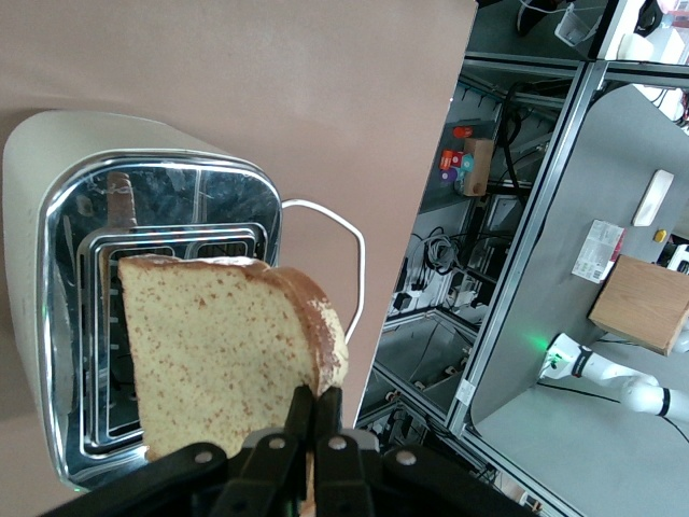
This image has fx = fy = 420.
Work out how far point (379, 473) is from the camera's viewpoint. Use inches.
4.3 inches
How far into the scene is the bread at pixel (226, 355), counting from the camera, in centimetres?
17.8 centimetres
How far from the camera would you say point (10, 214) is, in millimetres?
301 millimetres
